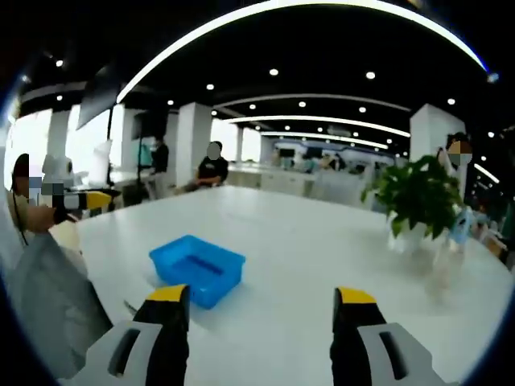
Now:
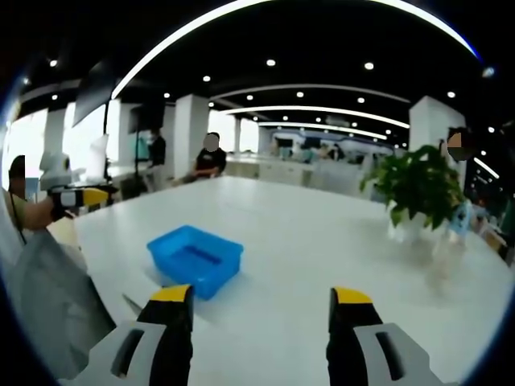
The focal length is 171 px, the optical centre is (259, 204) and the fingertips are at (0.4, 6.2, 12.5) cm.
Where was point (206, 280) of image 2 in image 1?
[208, 290]
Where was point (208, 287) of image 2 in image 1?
[210, 297]
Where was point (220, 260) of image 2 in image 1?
[222, 270]
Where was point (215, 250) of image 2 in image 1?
[217, 260]
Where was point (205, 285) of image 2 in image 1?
[207, 295]
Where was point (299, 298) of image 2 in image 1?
[300, 307]
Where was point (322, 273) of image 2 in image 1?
[323, 282]
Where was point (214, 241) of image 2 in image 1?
[216, 252]
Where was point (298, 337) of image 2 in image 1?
[299, 344]
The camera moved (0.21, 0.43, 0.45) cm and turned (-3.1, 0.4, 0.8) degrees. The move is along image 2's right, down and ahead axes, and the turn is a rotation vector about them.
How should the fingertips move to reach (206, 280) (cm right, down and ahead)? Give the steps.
Match in image 1: (208, 290)
Lens distortion: too large to triangulate
Estimated depth ≈ 22.8 cm
Right of the camera ≈ -7.9 cm
Down from the camera ≈ 11.2 cm
From the fingertips = (right, down, depth) - fingertips = (-7.9, 11.2, 22.8) - (0.4, 6.2, 12.5) = (-8.3, 5.0, 10.3) cm
Between the fingers? no
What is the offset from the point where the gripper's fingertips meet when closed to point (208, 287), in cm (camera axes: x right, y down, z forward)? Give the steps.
Match in image 1: (210, 297)
Lens distortion: too large to triangulate
Estimated depth ≈ 23.8 cm
Right of the camera ≈ -8.0 cm
Down from the camera ≈ 12.9 cm
From the fingertips = (right, down, depth) - fingertips = (-8.0, 12.9, 23.8) - (0.4, 6.2, 12.5) = (-8.4, 6.7, 11.3) cm
Between the fingers? no
